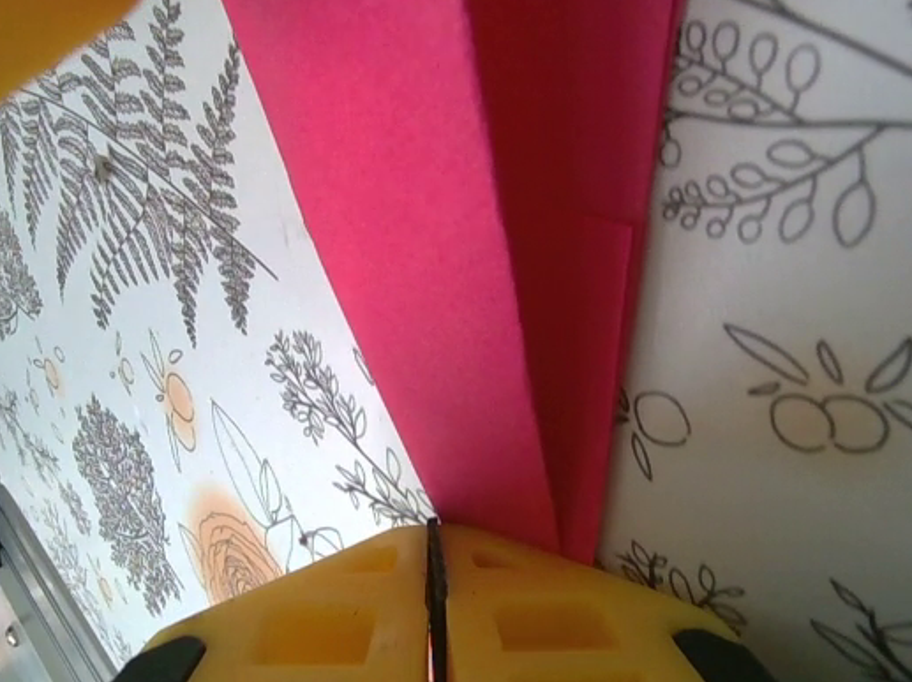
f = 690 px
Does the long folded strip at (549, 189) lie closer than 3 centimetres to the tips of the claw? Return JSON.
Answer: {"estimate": false}
